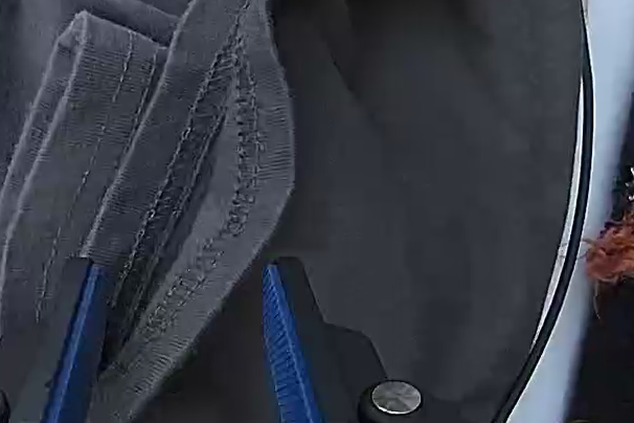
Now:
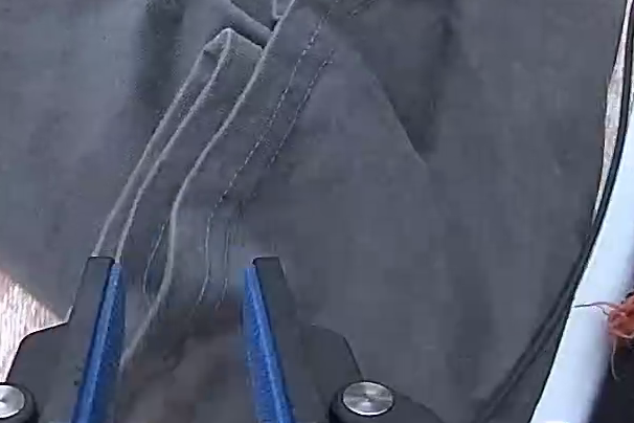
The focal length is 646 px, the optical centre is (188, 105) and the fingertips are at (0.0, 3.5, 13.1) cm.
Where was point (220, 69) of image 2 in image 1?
[80, 65]
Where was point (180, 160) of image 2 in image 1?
[56, 183]
